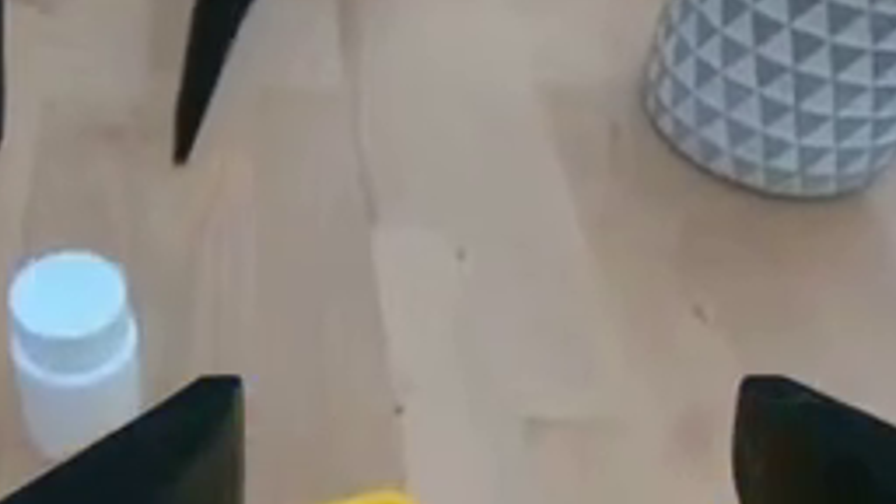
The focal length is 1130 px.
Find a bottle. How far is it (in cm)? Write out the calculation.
Location: (71, 320)
Endpoints: (15, 358), (138, 349)
Size in the image = sqrt((138 - 15)^2 + (358 - 349)^2) = 123 px
Real size: about 3.7 cm
Distance from the camera = focal length * real size / size in the image = 1130 * 3.7 / 123 = 34.0 cm
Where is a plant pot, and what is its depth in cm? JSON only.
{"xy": [817, 33], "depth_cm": 45.2}
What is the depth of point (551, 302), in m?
0.458
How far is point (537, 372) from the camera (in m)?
0.432
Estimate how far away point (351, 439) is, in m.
0.403
